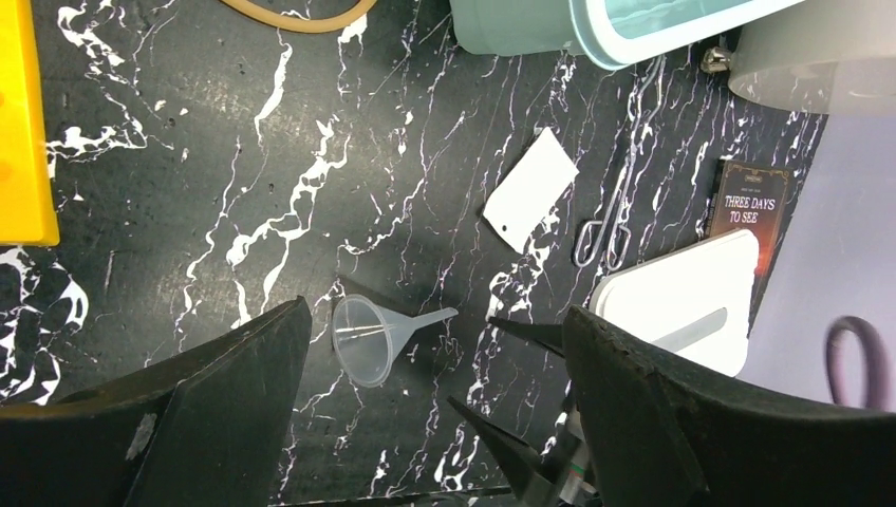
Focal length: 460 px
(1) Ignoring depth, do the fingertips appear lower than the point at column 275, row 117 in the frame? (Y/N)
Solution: Y
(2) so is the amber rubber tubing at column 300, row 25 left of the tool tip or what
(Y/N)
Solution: Y
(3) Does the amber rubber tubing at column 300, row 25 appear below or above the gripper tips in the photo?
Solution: above
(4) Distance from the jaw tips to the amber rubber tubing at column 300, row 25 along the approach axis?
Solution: about 202 mm
